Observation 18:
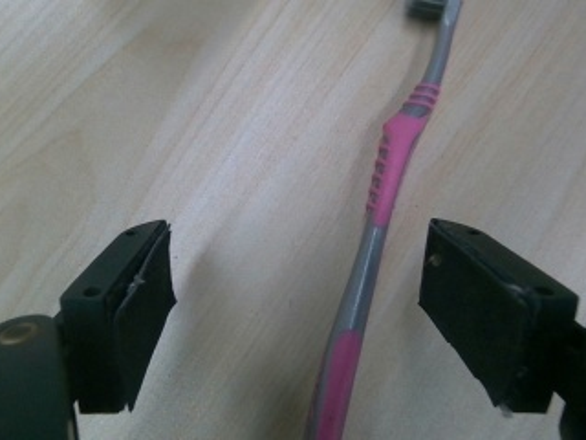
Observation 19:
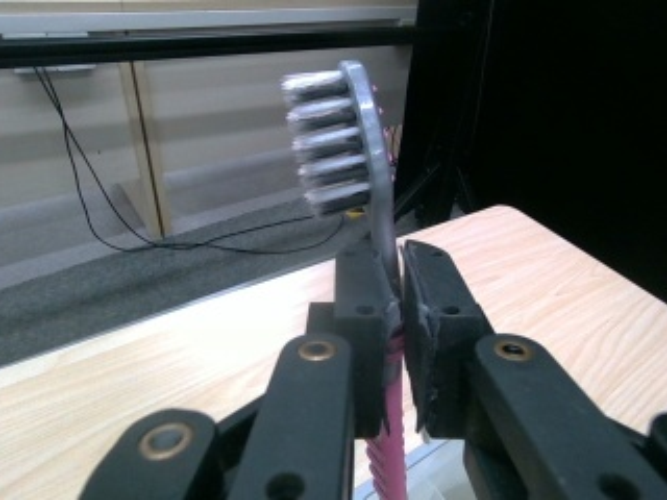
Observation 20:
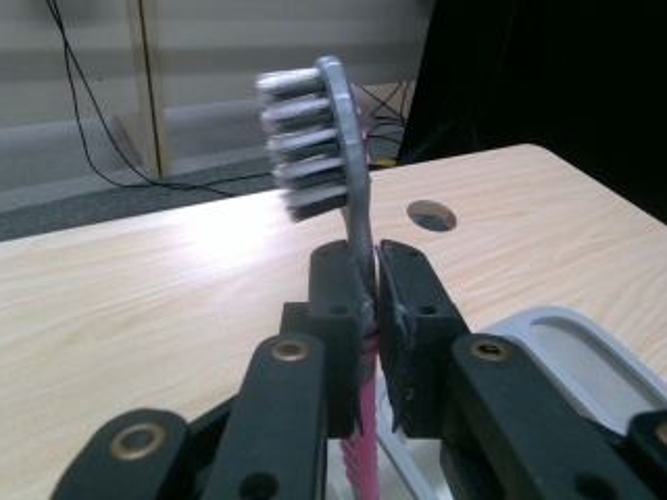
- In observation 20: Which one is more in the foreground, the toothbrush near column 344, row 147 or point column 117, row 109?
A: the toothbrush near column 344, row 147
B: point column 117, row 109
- A
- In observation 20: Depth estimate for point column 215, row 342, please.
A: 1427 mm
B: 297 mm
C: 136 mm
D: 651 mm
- B
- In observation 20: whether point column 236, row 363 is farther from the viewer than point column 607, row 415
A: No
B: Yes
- B
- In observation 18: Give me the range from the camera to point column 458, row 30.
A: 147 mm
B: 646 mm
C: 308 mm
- A
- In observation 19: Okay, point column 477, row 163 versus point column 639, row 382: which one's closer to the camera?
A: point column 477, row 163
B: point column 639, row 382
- B
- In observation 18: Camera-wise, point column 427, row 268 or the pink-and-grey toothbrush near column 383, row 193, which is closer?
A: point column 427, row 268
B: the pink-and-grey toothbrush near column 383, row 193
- A
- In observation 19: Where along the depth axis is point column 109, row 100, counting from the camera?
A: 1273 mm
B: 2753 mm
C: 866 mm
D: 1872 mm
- A
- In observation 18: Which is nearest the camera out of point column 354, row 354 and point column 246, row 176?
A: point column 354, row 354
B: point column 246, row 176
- A
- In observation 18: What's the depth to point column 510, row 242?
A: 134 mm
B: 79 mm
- A
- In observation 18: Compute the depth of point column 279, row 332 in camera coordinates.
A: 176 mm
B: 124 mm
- B
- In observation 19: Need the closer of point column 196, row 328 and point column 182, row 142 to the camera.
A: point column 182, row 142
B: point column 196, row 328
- B
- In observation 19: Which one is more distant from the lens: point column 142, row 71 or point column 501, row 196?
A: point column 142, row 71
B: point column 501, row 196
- B
